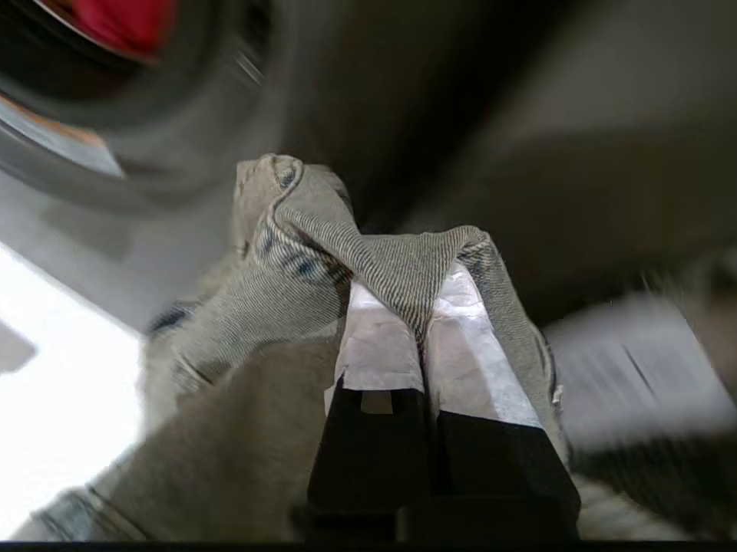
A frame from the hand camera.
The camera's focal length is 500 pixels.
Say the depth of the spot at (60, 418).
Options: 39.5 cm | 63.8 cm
63.8 cm
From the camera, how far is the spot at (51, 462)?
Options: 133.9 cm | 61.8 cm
61.8 cm
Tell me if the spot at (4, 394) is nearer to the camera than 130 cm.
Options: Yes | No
Yes
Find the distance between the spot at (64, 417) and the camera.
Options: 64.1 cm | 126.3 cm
64.1 cm
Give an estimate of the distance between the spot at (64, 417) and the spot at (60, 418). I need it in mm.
5 mm.
